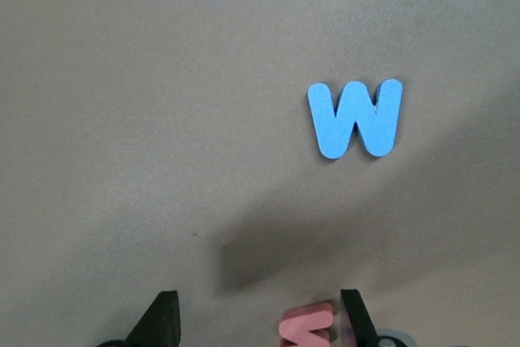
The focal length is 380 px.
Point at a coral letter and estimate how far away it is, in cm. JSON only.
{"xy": [304, 342], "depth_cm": 17.5}
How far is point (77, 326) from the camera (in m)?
0.187
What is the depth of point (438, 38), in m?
0.161
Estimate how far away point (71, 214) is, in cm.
17.9
